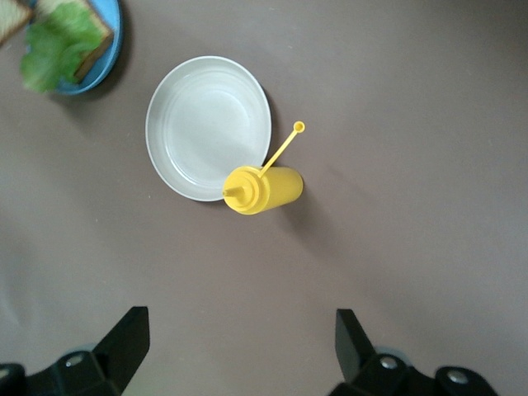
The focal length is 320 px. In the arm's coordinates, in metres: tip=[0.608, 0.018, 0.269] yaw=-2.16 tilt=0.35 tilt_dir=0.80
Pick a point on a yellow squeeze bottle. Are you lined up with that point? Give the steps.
Yellow squeeze bottle: at (256, 190)
Where the gripper would land: (326, 233)
Offset right in the image ≈ -0.041 m
Offset up in the image ≈ 0.061 m
Image right, in the arm's axes = (cos(yaw), sin(yaw)) = (cos(-2.16), sin(-2.16)) = (-0.556, -0.831)
Image up, in the arm's axes = (-sin(yaw), cos(yaw)) = (0.831, -0.556)
Move = offset right × image right + offset up × image up = -0.041 × (-0.556, -0.831) + 0.061 × (0.831, -0.556) = (0.073, 0.000) m
Target = tip + move = (0.608, 0.018) + (0.073, 0.000) = (0.681, 0.018) m
Distance to move = √(0.073² + 0.000²) = 0.073 m
Lined up (within 0.02 m)? 0.073 ≥ 0.02, so no
